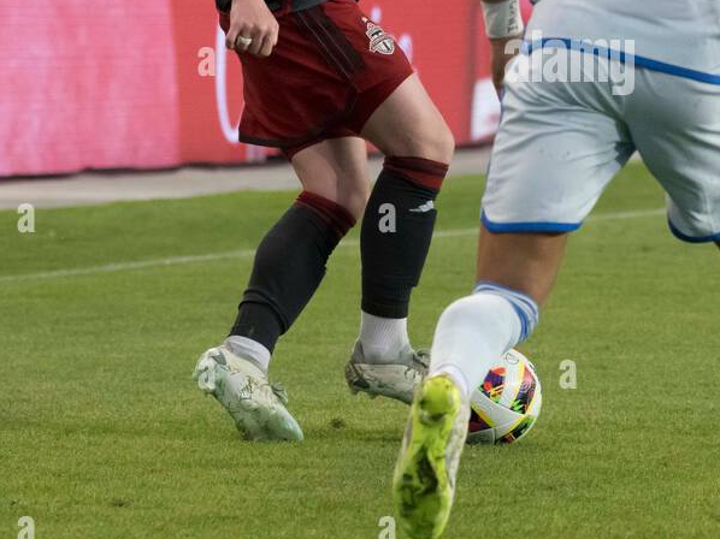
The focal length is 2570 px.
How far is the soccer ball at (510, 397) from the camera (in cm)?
736.3
